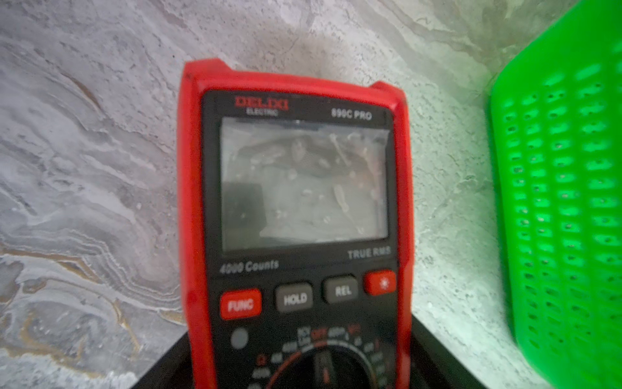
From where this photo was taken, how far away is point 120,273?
approx. 4.3 in
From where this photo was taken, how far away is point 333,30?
approx. 5.2 in
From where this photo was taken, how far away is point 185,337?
approx. 2.6 in
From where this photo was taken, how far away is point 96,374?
approx. 4.1 in
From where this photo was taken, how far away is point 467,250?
approx. 5.6 in
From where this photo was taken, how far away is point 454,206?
approx. 5.5 in
